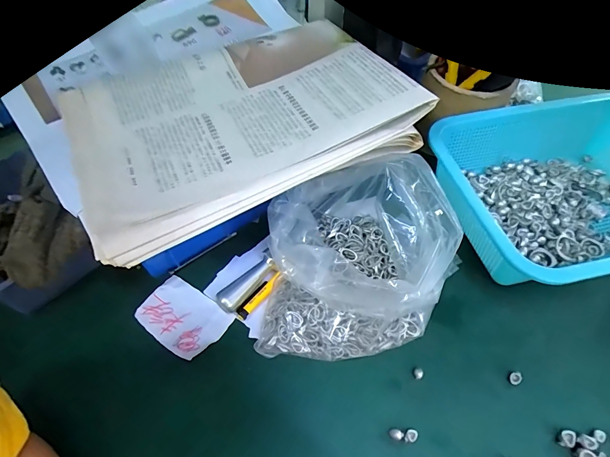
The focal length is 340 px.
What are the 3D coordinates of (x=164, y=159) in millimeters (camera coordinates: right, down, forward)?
(-110, -54, 267)

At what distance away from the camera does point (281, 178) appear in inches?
9.96

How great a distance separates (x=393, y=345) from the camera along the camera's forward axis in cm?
29.0

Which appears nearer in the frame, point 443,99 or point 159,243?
point 159,243

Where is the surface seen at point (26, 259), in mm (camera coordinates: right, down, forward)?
(-225, 25, 275)

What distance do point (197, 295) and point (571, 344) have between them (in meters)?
0.34

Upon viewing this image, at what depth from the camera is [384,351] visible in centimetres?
28.9

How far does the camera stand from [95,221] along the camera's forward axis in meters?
0.24

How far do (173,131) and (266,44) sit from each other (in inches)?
5.51

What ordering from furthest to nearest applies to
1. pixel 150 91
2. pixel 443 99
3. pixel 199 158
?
pixel 443 99 → pixel 150 91 → pixel 199 158

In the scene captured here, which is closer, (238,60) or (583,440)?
(583,440)

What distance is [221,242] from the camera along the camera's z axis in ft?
1.15

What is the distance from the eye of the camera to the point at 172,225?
0.24m

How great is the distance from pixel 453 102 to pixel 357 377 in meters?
0.29

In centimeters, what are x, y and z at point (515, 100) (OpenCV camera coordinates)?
(28.8, -17.6, 46.6)

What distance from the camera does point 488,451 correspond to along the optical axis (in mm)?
253

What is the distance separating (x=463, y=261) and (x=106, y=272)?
0.35 m

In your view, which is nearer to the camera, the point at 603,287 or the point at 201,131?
the point at 201,131

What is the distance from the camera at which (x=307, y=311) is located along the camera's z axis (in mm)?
292

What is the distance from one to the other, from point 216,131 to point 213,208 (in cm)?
7.9

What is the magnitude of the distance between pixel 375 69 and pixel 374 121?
67 mm

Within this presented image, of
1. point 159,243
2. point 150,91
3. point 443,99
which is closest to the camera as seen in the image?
point 159,243

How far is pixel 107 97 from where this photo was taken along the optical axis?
0.29m
